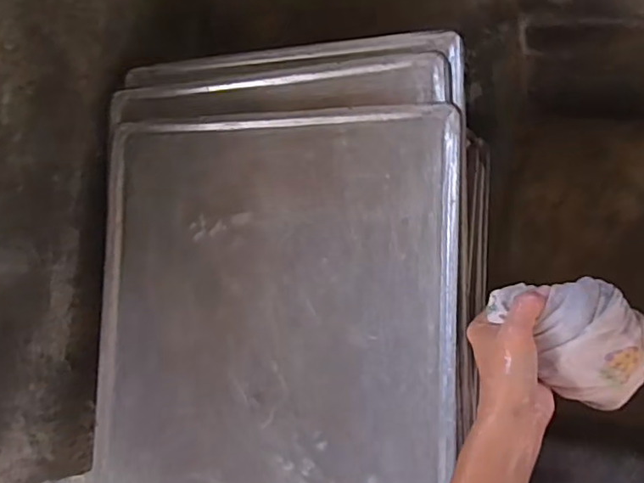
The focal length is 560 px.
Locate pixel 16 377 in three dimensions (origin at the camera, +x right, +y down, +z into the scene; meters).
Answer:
(-0.274, 0.125, 0.531)

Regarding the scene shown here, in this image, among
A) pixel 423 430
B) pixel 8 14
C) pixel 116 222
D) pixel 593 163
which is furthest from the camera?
pixel 593 163

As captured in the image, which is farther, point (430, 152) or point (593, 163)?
point (593, 163)

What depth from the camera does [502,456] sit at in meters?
0.37

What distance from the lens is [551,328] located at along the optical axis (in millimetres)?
382

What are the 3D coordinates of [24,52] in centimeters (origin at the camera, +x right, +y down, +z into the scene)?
(-24.3, -15.4, 51.3)

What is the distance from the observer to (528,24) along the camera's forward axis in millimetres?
604

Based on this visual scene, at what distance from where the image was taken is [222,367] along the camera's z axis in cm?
51.5

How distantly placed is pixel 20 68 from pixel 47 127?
55 mm

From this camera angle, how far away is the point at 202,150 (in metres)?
0.55

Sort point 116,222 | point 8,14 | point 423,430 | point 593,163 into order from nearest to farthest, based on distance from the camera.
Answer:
point 423,430, point 8,14, point 116,222, point 593,163

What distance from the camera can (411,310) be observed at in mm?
472

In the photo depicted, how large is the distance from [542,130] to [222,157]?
1.511ft

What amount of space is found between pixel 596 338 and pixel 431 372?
136 millimetres

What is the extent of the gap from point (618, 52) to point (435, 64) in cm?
25.6

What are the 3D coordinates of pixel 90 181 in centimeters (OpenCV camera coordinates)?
(-23.0, -5.8, 60.2)

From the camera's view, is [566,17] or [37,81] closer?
[37,81]

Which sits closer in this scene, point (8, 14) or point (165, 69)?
point (8, 14)

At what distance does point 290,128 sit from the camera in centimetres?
52.7

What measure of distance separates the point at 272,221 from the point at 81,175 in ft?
0.68

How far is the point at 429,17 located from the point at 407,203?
0.26 metres

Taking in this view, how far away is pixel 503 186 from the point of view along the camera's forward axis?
2.326 feet

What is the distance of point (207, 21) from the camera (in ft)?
2.42
